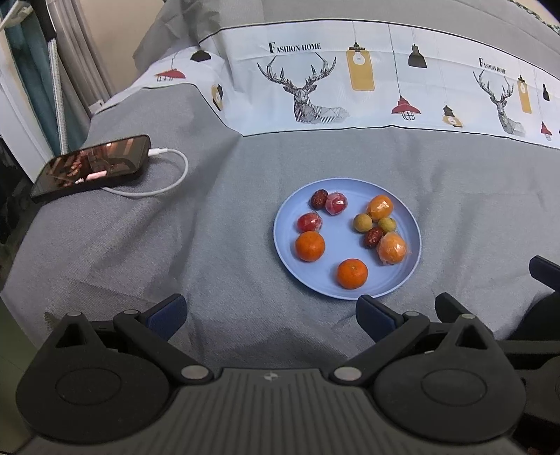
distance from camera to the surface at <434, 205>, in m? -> 0.369 meters
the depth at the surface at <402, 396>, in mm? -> 45 millimeters
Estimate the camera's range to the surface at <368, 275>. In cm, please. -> 31.4 centimeters
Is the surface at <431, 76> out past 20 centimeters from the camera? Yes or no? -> yes
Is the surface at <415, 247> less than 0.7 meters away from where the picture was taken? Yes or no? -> yes
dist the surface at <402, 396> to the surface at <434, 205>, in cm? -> 41.0 centimeters
